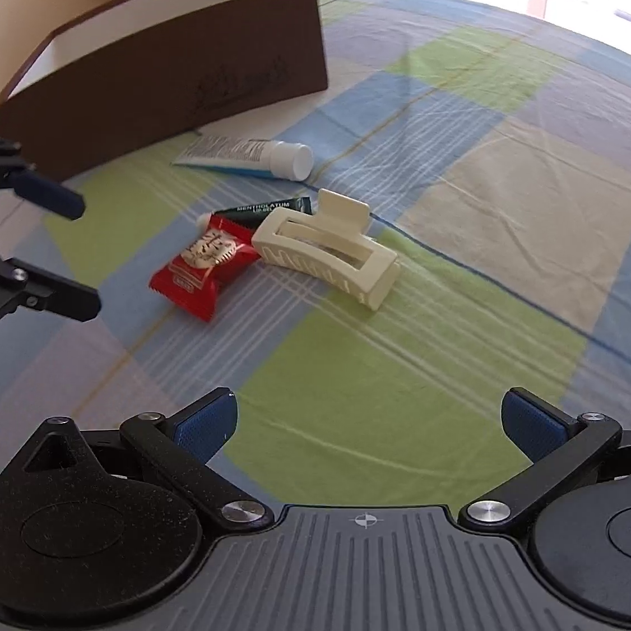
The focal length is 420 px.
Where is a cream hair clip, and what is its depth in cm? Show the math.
Pixel: (327, 245)
Edges: (271, 212), (400, 270)
Apparent size = √((400 − 271)² + (270 − 212)²) = 141 px
Physical size ≈ 8.8 cm
Distance from the camera = focal length × physical size / apparent size = 420 × 8.8 / 141 = 26.2 cm
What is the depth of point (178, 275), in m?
0.240
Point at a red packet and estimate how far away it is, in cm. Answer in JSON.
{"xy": [193, 278], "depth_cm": 23.6}
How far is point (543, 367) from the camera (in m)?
0.216
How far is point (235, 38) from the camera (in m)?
0.308
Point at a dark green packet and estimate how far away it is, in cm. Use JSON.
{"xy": [249, 217], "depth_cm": 28.1}
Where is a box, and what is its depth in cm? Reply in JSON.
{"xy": [196, 47], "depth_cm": 30.1}
